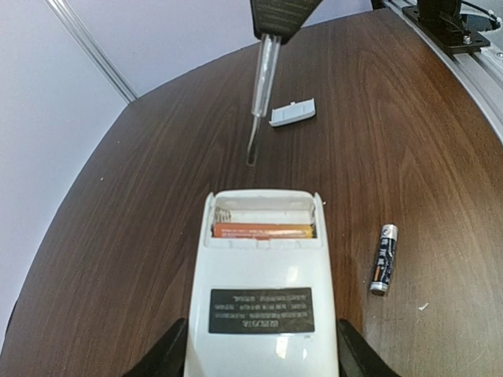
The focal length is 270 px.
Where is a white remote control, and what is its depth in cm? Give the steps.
Position in the image: (263, 271)
Edges: (192, 283), (332, 283)
Apparent size = 332 - 192 = 140 px
True size ≈ 5.2 cm
Distance = focal length · true size / apparent size = 270 · 5.2 / 140 = 10.0 cm
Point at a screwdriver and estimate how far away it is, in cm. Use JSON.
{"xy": [263, 75], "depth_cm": 10.0}
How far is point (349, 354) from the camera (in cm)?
6.9
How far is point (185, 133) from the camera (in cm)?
36.1
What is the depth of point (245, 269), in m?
0.097
